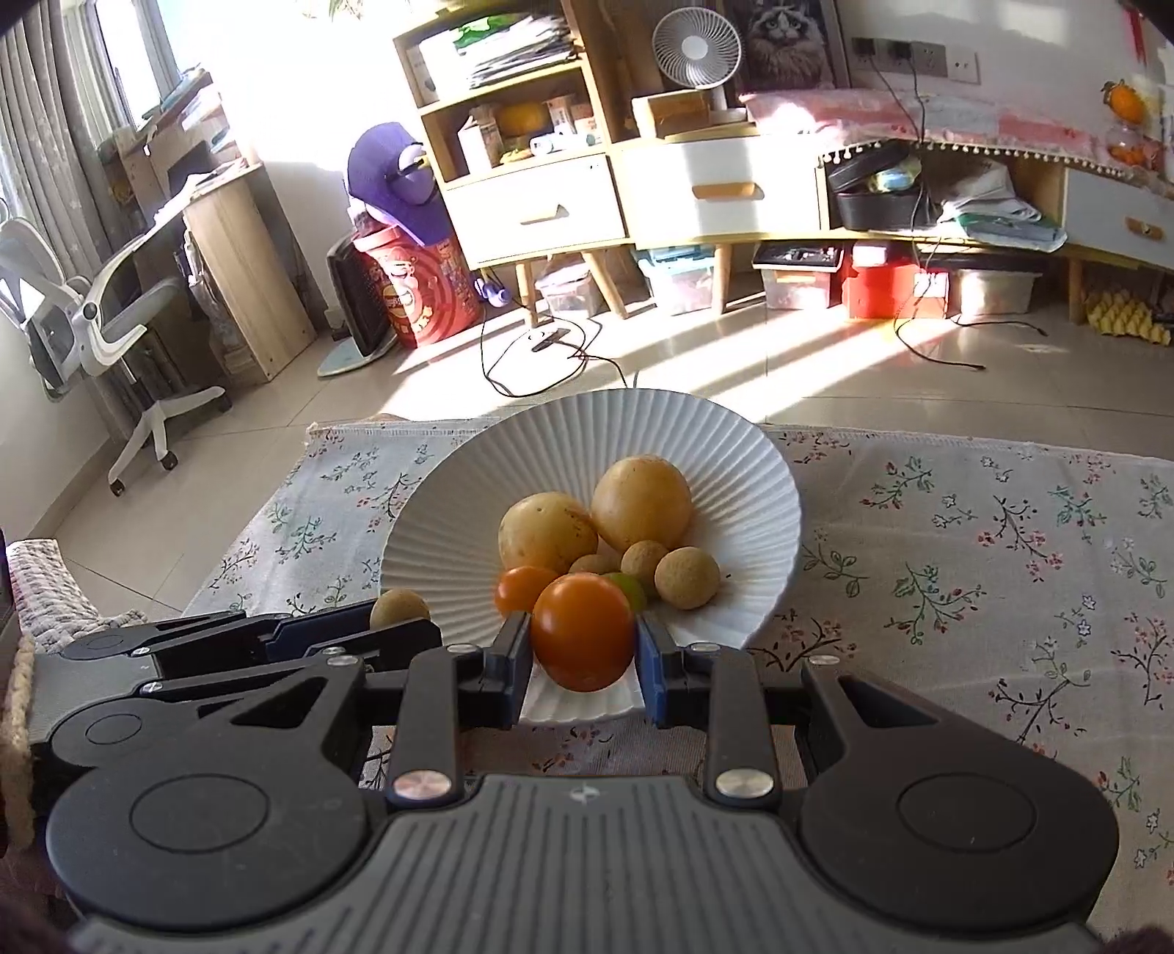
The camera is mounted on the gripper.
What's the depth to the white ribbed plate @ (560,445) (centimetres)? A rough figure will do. 33
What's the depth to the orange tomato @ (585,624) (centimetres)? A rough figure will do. 13
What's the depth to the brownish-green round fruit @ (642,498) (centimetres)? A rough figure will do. 25
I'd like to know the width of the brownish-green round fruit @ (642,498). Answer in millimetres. 49
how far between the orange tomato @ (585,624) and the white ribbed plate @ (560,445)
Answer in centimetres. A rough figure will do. 21
